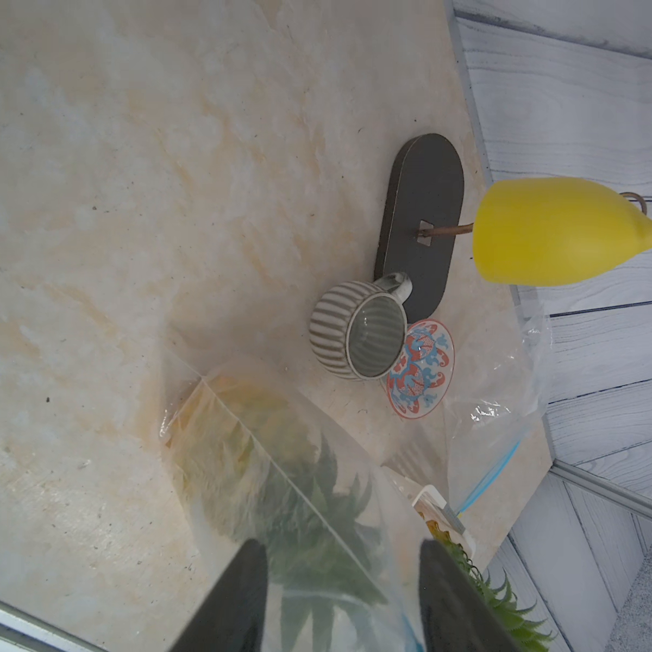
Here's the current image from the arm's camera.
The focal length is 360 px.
### How distant is the striped mug from the gripper fingertips (inches)? Just the number.
10.8

